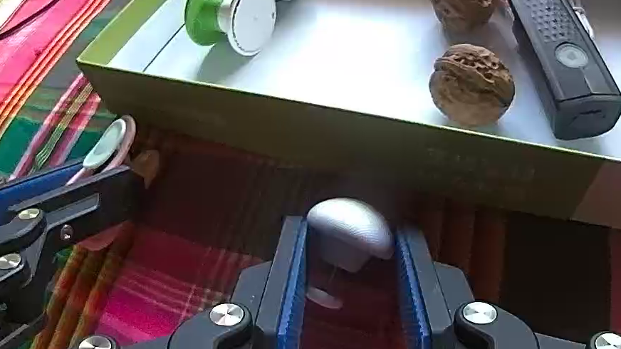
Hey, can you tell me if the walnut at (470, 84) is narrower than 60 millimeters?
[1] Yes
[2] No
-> 1
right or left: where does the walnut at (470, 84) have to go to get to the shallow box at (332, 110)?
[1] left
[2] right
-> 1
